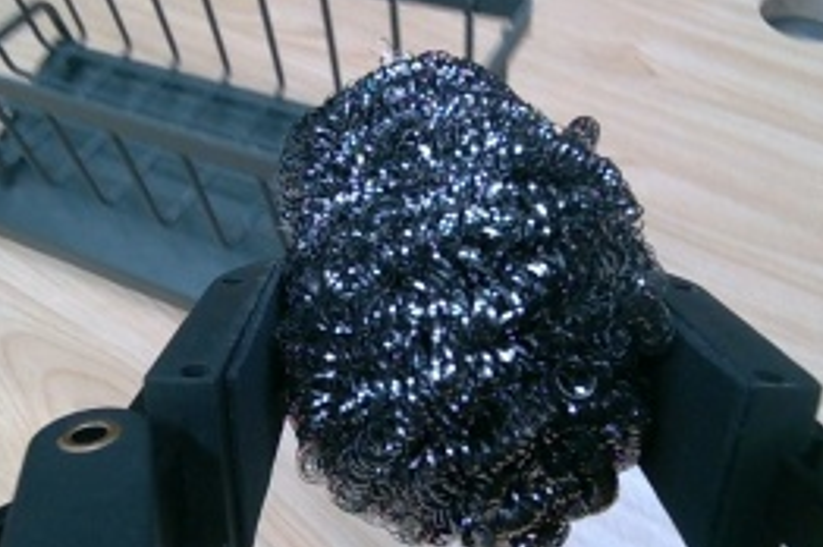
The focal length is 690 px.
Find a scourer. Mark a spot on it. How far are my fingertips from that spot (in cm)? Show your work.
Where the fingertips would meet: at (448, 331), depth ≈ 11.2 cm
Scourer: at (475, 325), depth ≈ 7.1 cm
Forward = object depth - fingertip depth = 7.1 - 11.2 = -4.1 cm
Right of the fingertips ≈ 0.0 cm
Down from the fingertips ≈ -0.3 cm
Distance = sqrt(forward^2 + right^2 + down^2) = sqrt((-4.1)^2 + 0.0^2 + (-0.3)^2) = 4.1 cm
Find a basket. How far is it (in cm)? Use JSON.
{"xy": [61, 95], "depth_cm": 20.7}
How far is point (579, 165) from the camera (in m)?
0.08
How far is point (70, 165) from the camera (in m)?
0.29
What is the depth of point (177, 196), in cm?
27.5
